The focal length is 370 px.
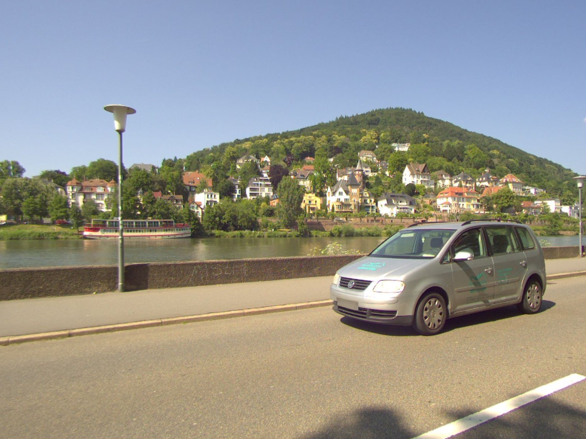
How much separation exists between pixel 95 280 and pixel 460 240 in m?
7.73

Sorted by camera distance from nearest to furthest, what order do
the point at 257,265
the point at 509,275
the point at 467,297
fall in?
the point at 467,297, the point at 509,275, the point at 257,265

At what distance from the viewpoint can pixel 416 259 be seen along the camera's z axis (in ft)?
20.2

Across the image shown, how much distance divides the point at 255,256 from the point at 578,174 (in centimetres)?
1805

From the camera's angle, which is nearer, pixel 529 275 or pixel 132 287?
pixel 529 275

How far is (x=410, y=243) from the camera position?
7.33 metres

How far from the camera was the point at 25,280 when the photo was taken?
7.55 meters

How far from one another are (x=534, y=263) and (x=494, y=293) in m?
1.31

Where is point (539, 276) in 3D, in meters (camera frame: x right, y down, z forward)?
(4.52, 1.01, 6.79)

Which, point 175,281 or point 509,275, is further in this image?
point 175,281

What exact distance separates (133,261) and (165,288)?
1.04 meters

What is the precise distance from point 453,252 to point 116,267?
6939mm

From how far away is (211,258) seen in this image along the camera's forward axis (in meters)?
9.74

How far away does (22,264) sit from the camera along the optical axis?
7.70 m

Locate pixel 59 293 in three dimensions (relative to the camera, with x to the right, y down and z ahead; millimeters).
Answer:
(-4849, 1479, 7832)

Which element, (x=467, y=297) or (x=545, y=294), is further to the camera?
(x=545, y=294)

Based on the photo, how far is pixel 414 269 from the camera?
581cm

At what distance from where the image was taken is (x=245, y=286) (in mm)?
8915

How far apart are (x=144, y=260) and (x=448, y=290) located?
22.5 feet

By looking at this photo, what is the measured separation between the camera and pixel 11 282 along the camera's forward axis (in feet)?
24.5

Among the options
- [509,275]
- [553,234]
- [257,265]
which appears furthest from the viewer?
[257,265]

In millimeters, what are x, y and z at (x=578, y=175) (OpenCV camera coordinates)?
(14689, -2151, 19087)

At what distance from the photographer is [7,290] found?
743 centimetres
